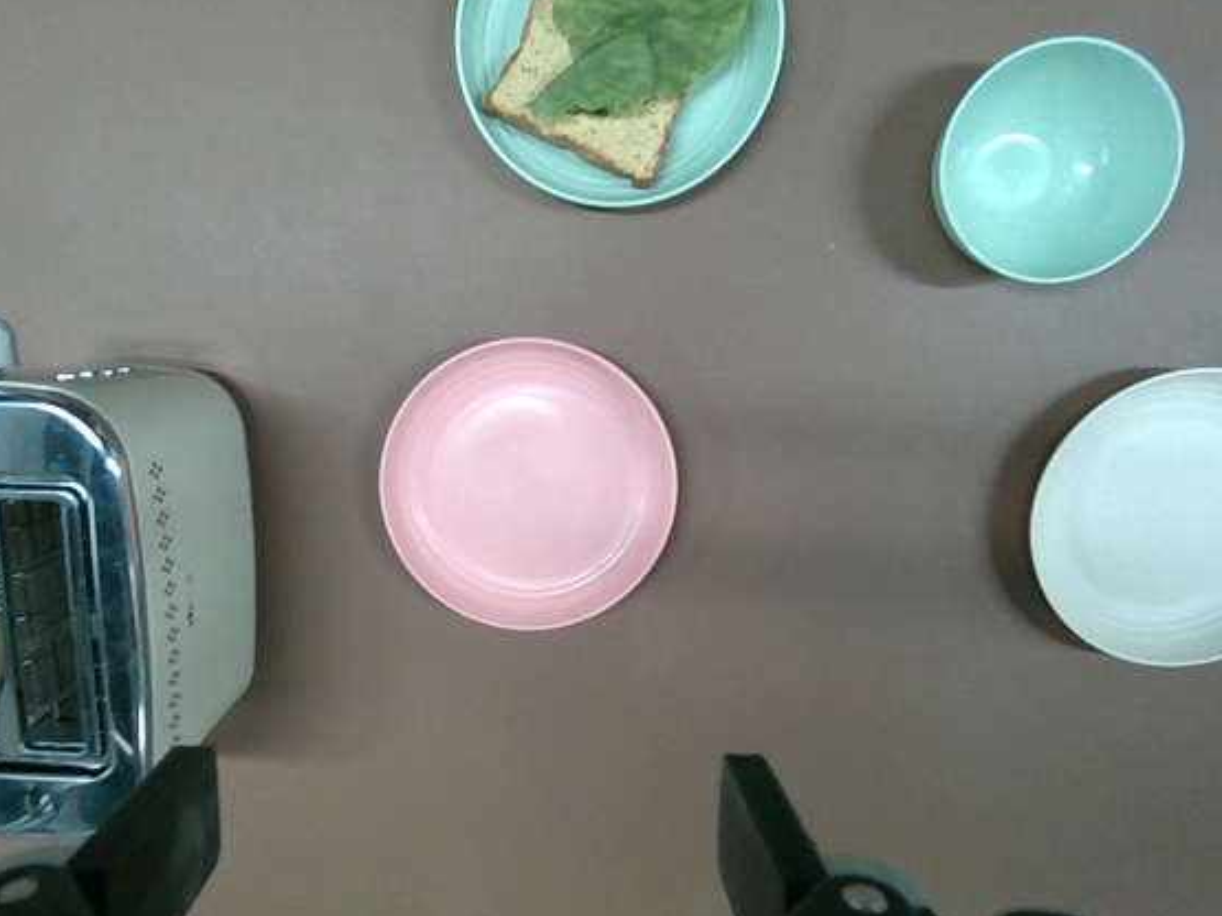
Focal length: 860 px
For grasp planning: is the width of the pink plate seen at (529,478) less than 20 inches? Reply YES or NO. YES.
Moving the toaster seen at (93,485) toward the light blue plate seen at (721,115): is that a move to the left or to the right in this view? Right.
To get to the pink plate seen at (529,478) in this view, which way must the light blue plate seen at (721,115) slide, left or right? Left.
